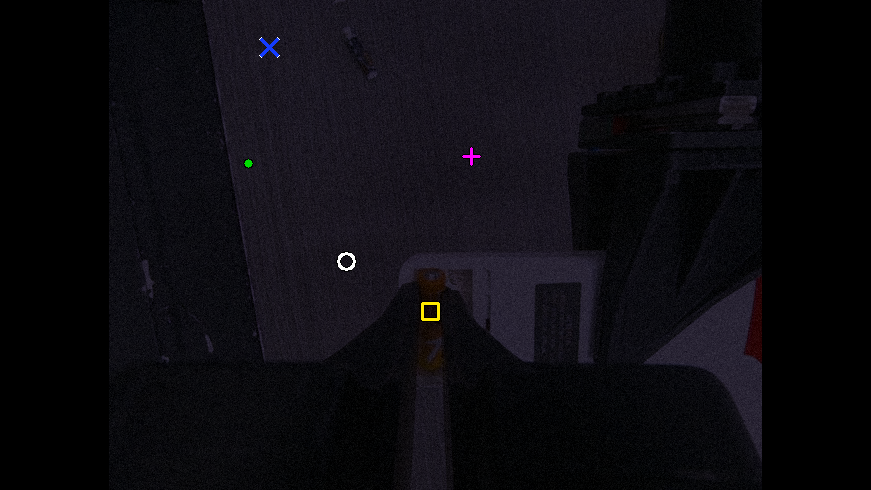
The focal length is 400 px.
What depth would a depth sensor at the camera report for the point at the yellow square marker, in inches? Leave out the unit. 5.3
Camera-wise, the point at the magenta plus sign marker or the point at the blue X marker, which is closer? point at the blue X marker
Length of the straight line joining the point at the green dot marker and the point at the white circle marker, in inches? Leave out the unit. 4.0
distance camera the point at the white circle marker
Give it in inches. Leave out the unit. 12.5
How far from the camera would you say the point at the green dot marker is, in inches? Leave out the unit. 11.2
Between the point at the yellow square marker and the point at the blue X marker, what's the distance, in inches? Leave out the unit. 10.1
